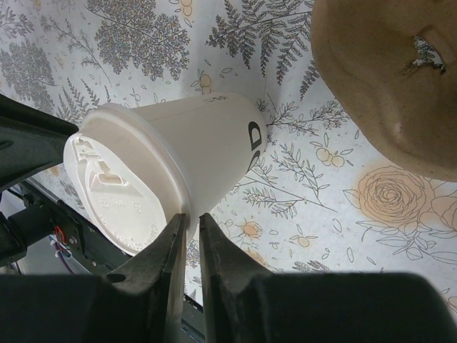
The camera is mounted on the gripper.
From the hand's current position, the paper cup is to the left.
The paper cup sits 14 centimetres from the camera.
